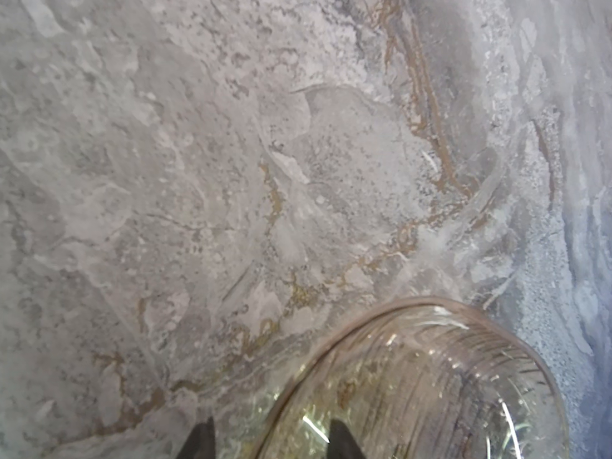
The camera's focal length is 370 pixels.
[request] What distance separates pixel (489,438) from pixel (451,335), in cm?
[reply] 4.7 cm.
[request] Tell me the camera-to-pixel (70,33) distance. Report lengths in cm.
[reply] 8.4 cm.
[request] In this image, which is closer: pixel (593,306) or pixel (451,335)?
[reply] Pixel (451,335).
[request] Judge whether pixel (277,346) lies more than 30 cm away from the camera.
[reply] No.
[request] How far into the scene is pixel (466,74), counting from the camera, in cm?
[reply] 15.2 cm.
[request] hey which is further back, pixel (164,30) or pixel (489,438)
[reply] Pixel (489,438).
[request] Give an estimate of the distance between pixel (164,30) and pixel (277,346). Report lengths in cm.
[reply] 8.9 cm.
